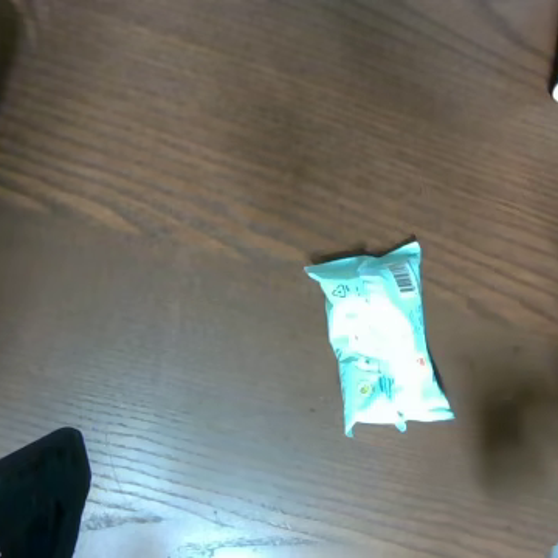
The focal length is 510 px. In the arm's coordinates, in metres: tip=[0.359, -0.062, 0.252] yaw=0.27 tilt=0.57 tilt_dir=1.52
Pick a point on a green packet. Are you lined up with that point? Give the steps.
Green packet: pixel (382, 341)
Spot straight below the gripper: (248, 358)
Offset right in the image ≈ 0.085 m
Offset up in the image ≈ 0.013 m
Image right, in the arm's axes = (cos(yaw), sin(yaw)) = (cos(0.27), sin(0.27)) = (0.964, 0.267)
Image up, in the arm's axes = (-sin(yaw), cos(yaw)) = (-0.267, 0.964)
Move = offset right × image right + offset up × image up = 0.085 × (0.964, 0.267) + 0.013 × (-0.267, 0.964) = (0.078, 0.035) m
Goal = tip + move = (0.359, -0.062) + (0.078, 0.035) = (0.437, -0.027) m
Length of the move = √(0.078² + 0.035²) = 0.085 m
Lined up (within 0.02 m)? 0.085 ≥ 0.02, so no
